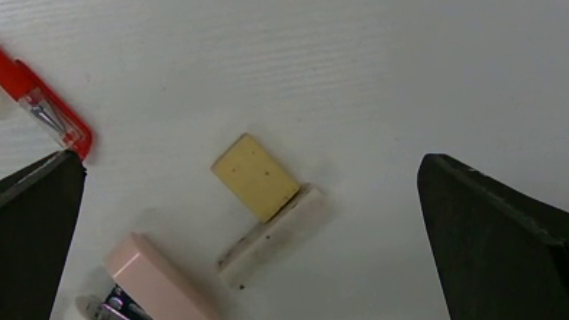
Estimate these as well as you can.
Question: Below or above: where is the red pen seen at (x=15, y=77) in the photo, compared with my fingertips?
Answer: above

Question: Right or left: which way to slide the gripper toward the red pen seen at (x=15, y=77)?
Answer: left

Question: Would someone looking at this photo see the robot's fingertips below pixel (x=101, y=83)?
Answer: yes

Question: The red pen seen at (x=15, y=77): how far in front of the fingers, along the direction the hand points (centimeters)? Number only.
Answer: 7.2

